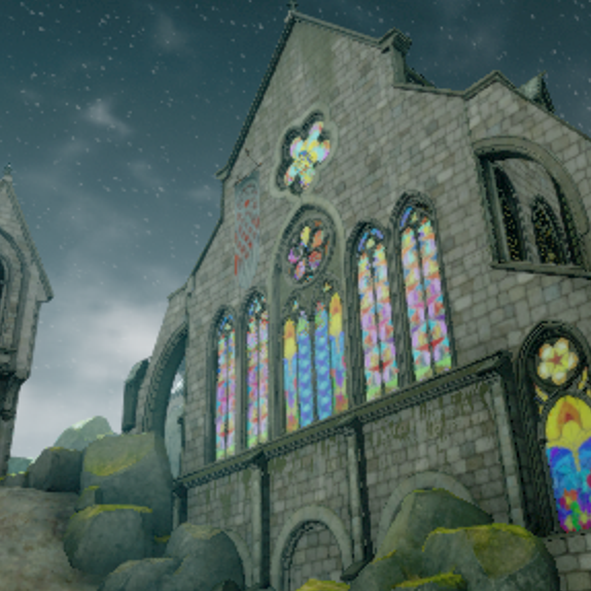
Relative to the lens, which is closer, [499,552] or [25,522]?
[499,552]

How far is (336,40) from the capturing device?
28769 mm

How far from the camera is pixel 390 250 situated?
22342mm

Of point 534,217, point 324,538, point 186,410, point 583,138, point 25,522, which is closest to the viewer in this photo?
point 583,138

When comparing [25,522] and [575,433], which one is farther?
[25,522]

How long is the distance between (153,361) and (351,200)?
13.9 metres

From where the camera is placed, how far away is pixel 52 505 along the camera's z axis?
2632 cm

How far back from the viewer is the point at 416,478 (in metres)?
18.4

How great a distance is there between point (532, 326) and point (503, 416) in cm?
264

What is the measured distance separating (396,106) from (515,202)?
587 centimetres

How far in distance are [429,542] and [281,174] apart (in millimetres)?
18676

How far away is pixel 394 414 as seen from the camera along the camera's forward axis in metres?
19.9

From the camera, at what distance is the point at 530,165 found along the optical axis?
23.9 meters

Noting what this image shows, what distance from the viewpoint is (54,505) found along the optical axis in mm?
26351

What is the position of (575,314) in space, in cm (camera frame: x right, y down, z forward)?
(728, 46, 1601)

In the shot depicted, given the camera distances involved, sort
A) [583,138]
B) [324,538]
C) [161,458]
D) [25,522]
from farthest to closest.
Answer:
[161,458], [25,522], [324,538], [583,138]

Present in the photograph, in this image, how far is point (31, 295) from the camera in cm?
3421

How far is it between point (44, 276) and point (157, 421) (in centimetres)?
887

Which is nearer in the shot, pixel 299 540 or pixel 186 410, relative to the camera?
pixel 299 540

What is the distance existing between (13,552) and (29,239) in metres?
16.3

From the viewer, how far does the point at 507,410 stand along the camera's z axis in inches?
639

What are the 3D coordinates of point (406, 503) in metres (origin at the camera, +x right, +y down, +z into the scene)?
(2.90, 5.32, 16.51)

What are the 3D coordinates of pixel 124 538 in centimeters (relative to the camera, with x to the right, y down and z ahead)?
(-559, 840, 2434)
